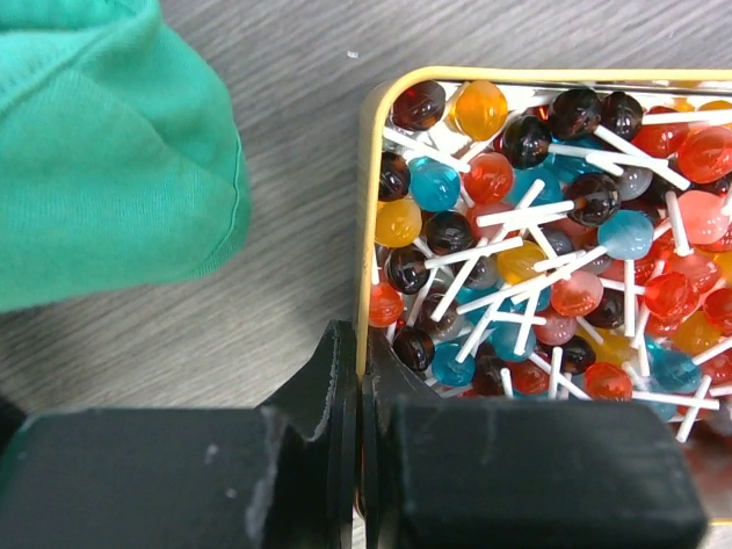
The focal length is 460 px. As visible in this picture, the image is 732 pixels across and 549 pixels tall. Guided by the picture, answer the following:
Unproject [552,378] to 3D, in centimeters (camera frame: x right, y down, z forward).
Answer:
(6.3, 3.5, 15.4)

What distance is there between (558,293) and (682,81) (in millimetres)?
66

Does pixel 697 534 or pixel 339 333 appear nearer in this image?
pixel 697 534

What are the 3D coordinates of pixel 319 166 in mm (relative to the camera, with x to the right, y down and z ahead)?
(-15, -34, 144)

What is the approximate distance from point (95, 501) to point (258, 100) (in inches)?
5.04

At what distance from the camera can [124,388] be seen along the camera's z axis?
0.166 meters

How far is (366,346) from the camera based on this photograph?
0.116 meters

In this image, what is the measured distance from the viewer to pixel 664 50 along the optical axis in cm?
13.6

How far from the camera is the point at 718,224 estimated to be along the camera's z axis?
0.446 feet

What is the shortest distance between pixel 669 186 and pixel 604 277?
0.110 ft

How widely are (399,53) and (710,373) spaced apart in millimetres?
151

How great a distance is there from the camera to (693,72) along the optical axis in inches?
4.47

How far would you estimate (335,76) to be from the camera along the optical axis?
0.446ft

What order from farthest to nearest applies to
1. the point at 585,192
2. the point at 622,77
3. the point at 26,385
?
the point at 26,385 → the point at 585,192 → the point at 622,77

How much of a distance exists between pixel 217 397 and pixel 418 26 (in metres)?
0.142

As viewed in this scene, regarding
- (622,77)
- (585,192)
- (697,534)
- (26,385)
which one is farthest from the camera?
(26,385)

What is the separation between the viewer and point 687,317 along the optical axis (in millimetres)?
150

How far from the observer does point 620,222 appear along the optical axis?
0.136 meters

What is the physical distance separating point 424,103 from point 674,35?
0.268 feet

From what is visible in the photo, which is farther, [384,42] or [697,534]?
[384,42]

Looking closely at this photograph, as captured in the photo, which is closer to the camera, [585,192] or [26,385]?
[585,192]

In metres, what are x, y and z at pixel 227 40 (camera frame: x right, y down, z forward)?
(-0.040, -0.068, 0.132)

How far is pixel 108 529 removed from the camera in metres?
0.028
